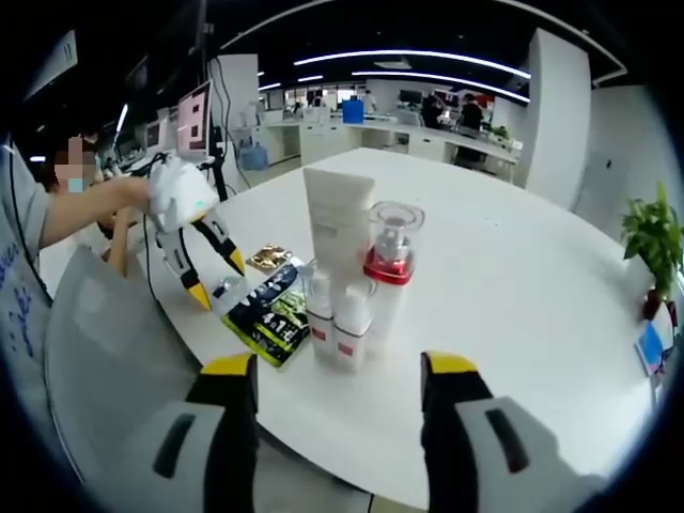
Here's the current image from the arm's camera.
Between the surface at (168, 218) and the surface at (252, 293), the one that lies farther from the camera is the surface at (252, 293).
From the lens, the surface at (262, 286) is about 31.6 cm away.
The depth of the surface at (507, 369) is 19.2 cm.
The estimated depth of the surface at (315, 431) from the camera is 16.3 cm.
The camera is separated from the surface at (495, 107) by 318.4 cm.
The range from the camera to the surface at (439, 105) is 324.3 cm.
